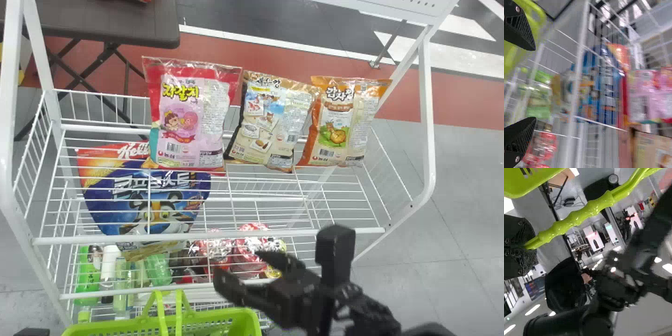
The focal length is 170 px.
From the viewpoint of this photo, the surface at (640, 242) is 10.6 inches away.
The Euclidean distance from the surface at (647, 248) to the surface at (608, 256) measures 3.0 inches.
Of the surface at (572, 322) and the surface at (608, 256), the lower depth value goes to the surface at (608, 256).
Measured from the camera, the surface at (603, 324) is 14.8 inches away.
